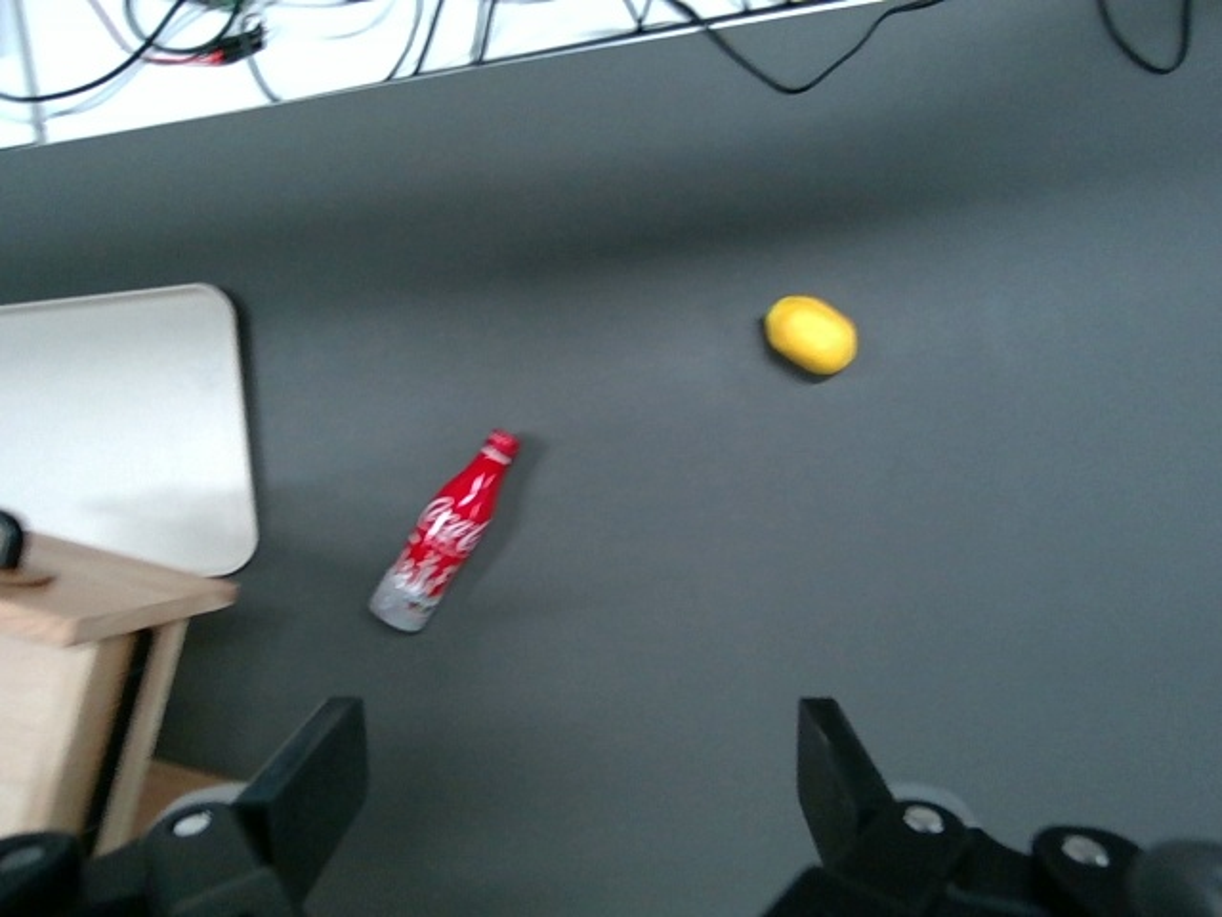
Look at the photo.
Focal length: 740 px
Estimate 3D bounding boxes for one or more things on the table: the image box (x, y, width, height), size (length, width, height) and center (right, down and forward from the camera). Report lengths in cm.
yellow lemon: [764, 296, 93, 78]; [7.8, 5.7, 4.5]; [17.5, -10.8, 65.2] cm

